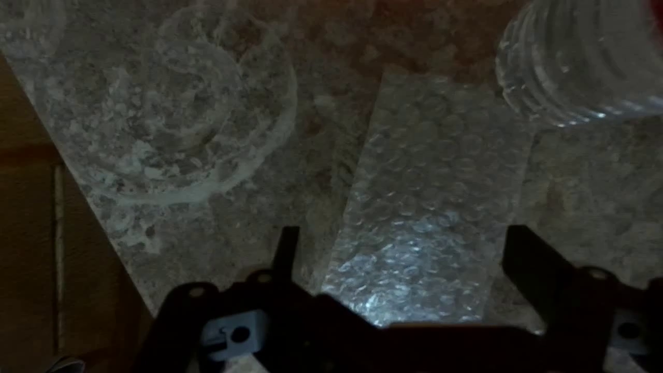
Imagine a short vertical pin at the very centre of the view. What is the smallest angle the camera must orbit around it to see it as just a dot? 4 degrees
